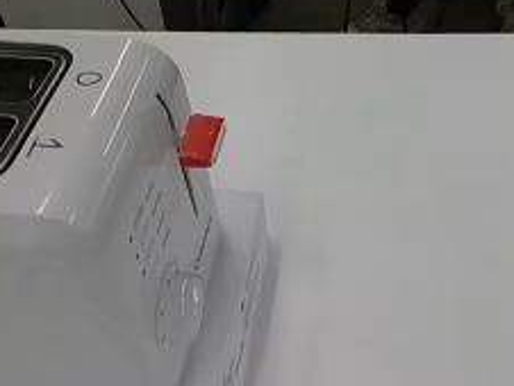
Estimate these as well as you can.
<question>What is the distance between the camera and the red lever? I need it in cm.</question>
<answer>The camera is separated from the red lever by 38.6 centimetres.</answer>
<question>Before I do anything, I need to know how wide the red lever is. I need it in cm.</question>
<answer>The red lever is approximately 1.9 centimetres in width.</answer>
